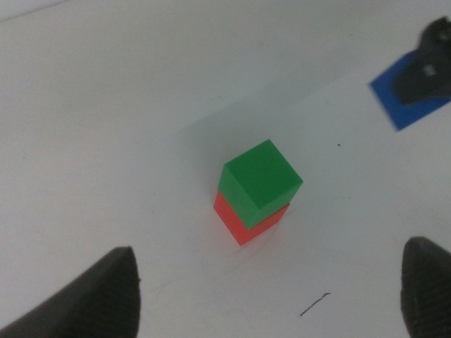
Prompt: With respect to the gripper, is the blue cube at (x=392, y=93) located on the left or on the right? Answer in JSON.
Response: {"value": "right"}

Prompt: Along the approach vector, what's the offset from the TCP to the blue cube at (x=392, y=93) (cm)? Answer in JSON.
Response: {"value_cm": 21.3}

